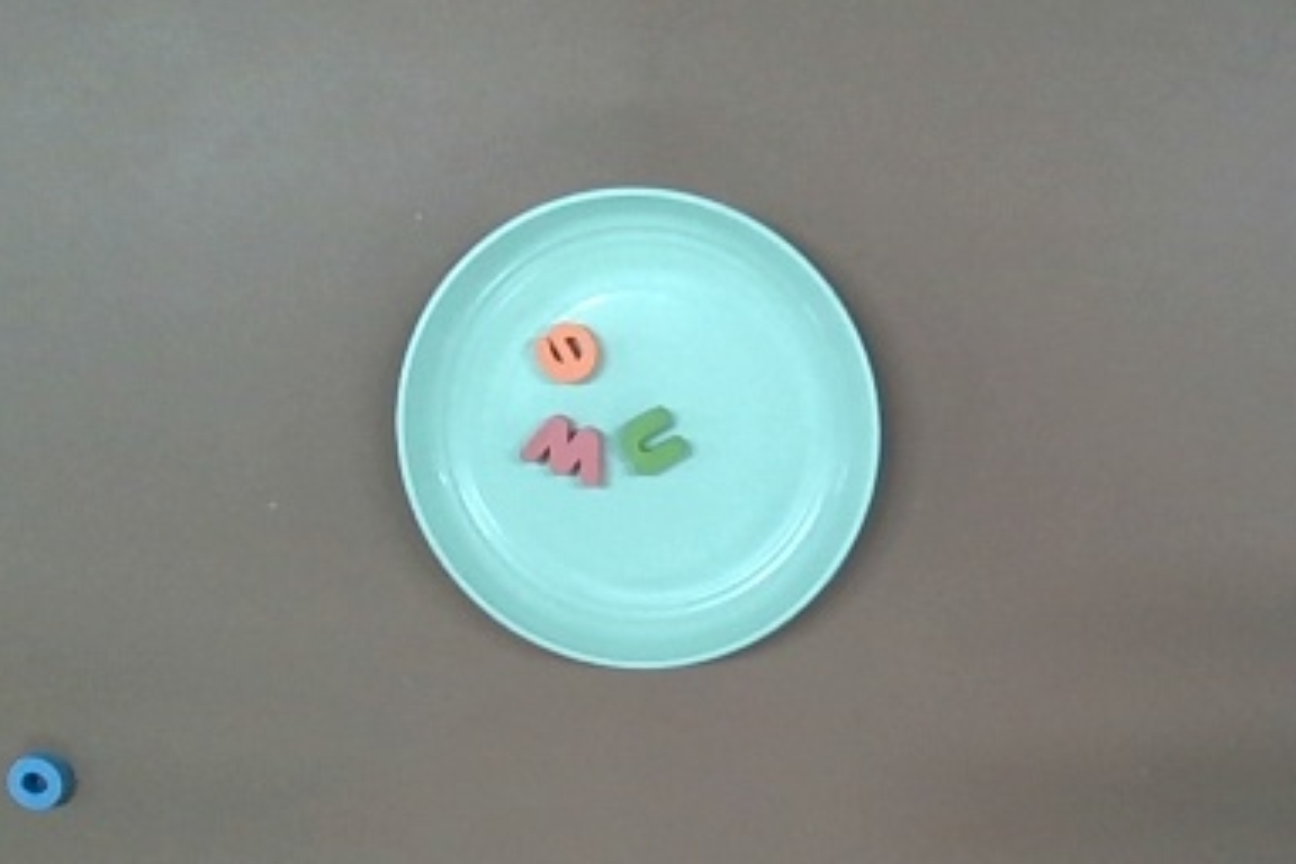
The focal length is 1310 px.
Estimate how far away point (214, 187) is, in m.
0.541
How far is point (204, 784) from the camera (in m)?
0.596
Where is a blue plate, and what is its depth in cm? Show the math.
Pixel: (653, 568)
Edge pixels: (399, 428), (875, 428)
Apparent span = 875 - 399 = 476 px
Real span ≈ 19.6 cm
Distance = focal length · real span / apparent span = 1310 · 19.6 / 476 = 53.9 cm
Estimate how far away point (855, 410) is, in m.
0.543
